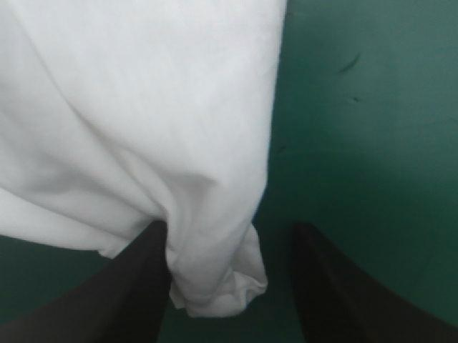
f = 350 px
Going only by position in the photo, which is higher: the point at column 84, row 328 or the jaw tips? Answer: the jaw tips
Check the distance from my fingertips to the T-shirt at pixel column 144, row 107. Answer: 2.2 inches
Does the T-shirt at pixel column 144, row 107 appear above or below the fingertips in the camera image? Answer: above
